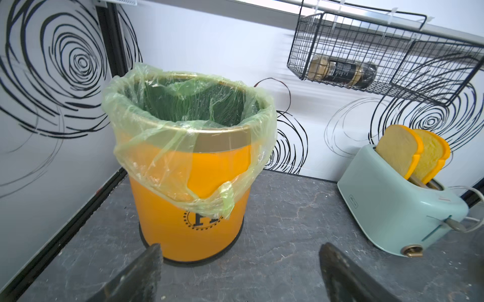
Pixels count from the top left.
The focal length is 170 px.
Q: Which way should the end effector shift to line up with the bucket at column 182, row 161, left or right?
A: left
Q: Does reaching the toaster mean moving the hand left or right?
A: right
Q: In the direction the gripper is pointing, how far off is the bucket at column 182, row 161?
A: 9.4 centimeters
Q: What's the forward offset of the toaster from the fingertips along the tool axis?
A: 19.1 centimeters
